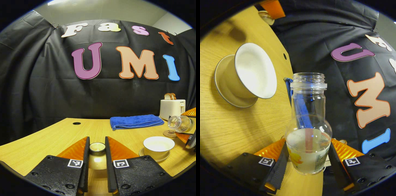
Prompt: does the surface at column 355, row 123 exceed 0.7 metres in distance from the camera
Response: No.

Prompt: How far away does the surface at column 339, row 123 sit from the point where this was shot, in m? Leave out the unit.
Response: 0.486

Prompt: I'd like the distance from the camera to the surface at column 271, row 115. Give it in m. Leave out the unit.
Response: 0.237

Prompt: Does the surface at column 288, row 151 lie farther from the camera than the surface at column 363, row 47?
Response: No.

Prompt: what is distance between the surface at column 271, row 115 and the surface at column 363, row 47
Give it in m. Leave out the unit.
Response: 0.915

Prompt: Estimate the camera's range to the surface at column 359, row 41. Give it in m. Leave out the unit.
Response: 0.506

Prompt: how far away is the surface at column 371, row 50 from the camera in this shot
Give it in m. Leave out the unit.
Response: 0.458

